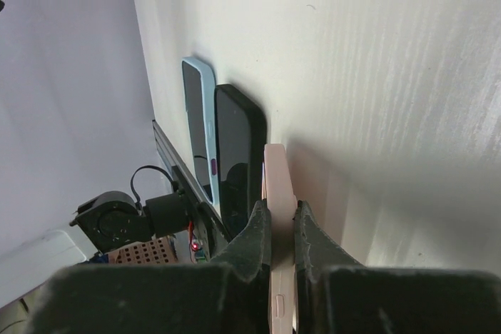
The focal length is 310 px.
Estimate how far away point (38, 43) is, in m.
0.55
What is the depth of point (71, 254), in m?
0.40
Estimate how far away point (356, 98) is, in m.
0.13
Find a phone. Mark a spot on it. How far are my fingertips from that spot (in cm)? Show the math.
Where the fingertips would meet: pixel (285, 207), depth ~ 15.0 cm
Phone: pixel (198, 76), depth ~ 27.6 cm
Forward = object depth - fingertip depth = 27.6 - 15.0 = 12.6 cm
Right of the fingertips ~ -7.9 cm
Down from the fingertips ~ -10.2 cm
Straight-line distance = sqrt(forward**2 + right**2 + down**2) = sqrt(12.6**2 + (-7.9)**2 + (-10.2)**2) = 18.0 cm
